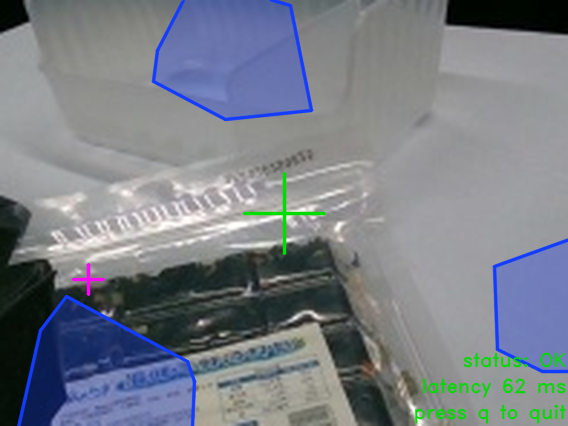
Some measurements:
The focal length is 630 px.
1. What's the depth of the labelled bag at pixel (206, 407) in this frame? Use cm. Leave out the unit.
19.6
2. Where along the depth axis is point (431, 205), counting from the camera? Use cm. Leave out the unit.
30.7
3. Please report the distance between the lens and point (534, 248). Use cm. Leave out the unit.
27.2
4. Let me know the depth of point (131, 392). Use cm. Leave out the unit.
20.6
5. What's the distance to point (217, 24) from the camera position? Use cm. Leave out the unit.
46.9
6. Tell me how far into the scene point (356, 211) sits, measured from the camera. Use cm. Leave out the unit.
30.5
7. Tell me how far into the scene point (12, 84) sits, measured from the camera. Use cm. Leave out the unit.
52.5
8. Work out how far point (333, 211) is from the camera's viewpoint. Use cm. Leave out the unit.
30.6
